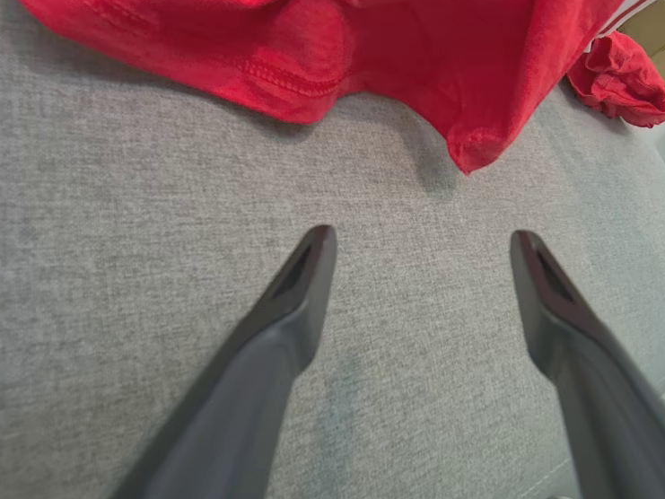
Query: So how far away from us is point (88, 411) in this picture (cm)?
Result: 11.3 cm or so.
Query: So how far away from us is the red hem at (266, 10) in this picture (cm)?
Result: 13.8 cm or so.
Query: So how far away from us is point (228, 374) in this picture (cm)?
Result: 7.4 cm or so.
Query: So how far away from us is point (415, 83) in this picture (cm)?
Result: 18.6 cm or so.
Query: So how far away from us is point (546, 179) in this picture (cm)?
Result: 25.3 cm or so.
